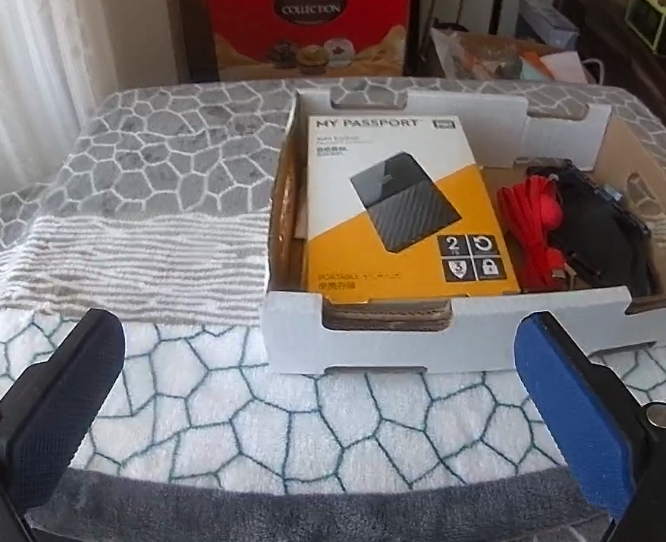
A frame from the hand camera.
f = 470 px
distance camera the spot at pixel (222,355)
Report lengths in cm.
about 25 cm
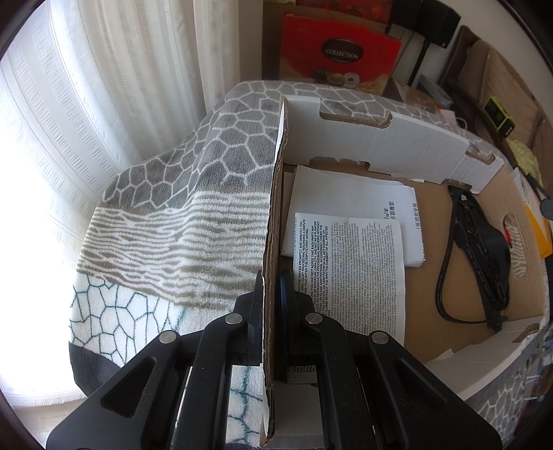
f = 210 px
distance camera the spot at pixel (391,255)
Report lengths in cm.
about 13 cm
